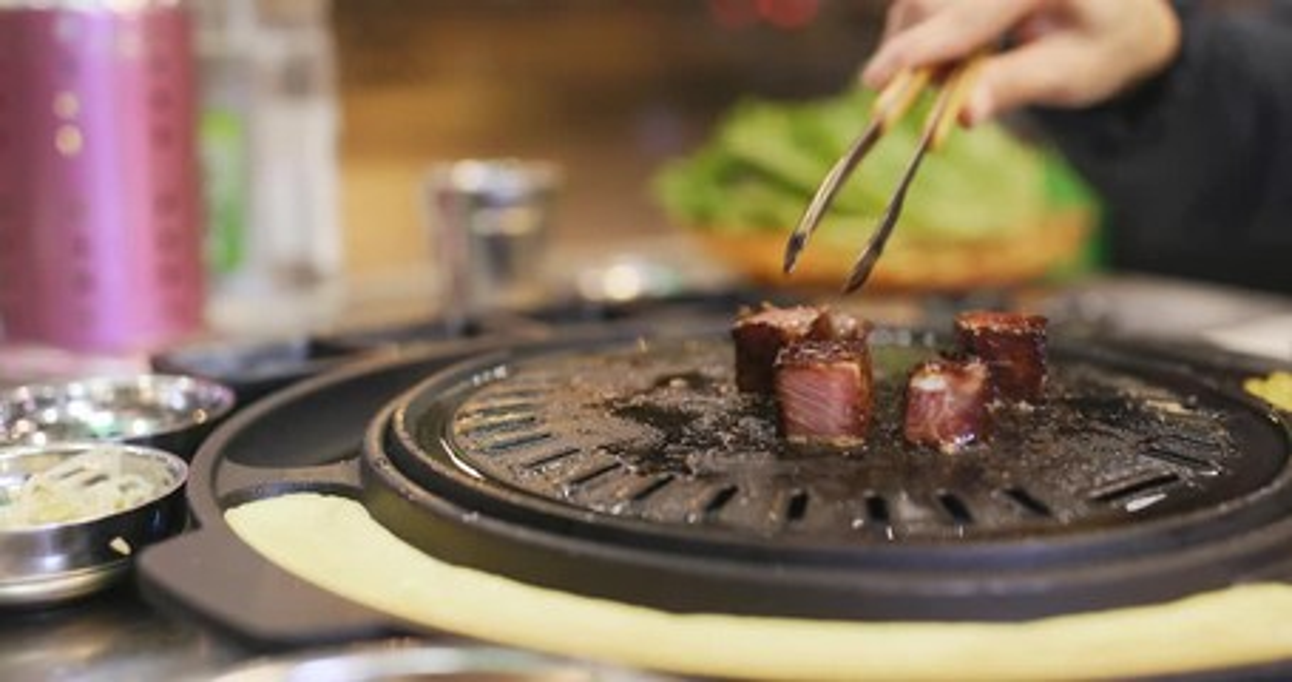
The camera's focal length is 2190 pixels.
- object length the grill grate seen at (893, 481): 11.8 in
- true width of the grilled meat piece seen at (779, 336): 1.3 in
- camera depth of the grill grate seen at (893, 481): 29.4 in
